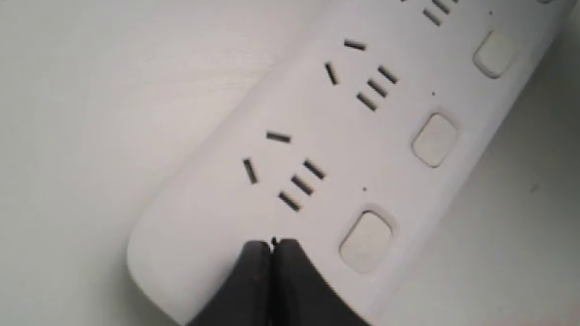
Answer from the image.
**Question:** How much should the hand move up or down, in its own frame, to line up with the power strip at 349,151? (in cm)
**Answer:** up by 2.3cm

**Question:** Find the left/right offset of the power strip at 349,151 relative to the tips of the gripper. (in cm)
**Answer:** right by 2.5cm

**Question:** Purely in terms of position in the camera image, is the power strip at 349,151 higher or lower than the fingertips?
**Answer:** higher

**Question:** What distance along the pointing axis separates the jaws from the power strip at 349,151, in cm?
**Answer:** 4.3cm

